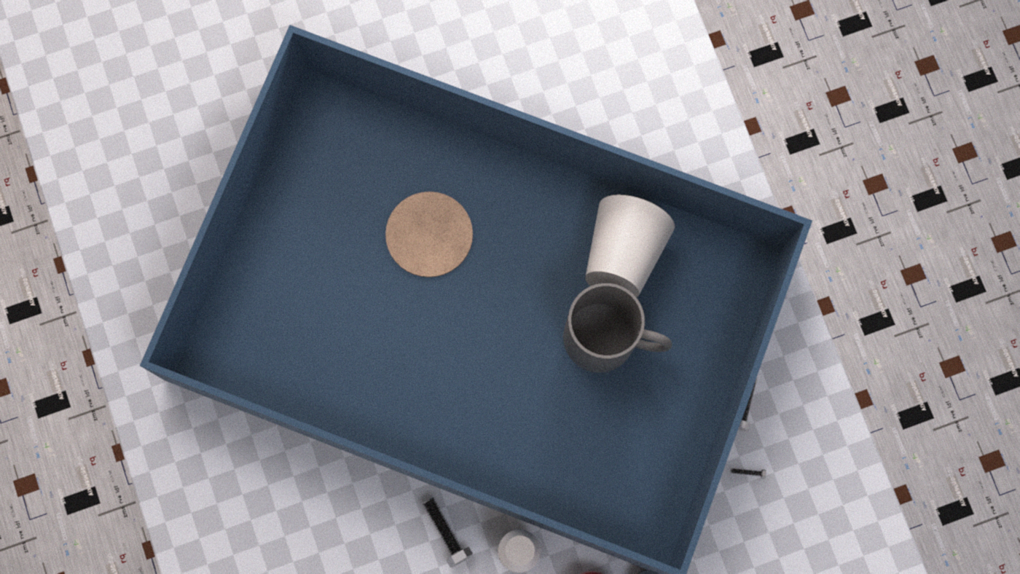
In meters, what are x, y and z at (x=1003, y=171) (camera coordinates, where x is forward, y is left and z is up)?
(2.468, -0.828, 0.194)

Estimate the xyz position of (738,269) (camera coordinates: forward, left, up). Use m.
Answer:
(1.668, -0.259, 0.020)

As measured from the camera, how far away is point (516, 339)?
164.9 centimetres

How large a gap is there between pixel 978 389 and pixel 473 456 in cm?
111.6

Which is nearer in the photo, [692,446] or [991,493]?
[692,446]

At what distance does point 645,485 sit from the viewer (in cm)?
162.0

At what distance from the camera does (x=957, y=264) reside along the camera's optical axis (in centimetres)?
243.7

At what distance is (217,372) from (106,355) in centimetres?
12.6

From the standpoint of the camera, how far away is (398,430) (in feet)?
5.342

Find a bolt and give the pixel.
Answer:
(446, 535)

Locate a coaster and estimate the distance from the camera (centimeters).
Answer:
(429, 234), 166.7 centimeters

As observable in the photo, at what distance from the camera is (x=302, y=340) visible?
1646 mm

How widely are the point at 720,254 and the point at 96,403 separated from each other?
117.0cm

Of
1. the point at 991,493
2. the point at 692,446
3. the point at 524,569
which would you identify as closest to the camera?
the point at 524,569

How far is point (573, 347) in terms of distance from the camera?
157.4 centimetres

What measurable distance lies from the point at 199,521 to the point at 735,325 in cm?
63.2

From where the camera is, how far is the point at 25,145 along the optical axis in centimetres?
245.5

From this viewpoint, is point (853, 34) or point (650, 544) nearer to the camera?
point (650, 544)

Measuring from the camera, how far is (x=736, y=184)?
169.0cm
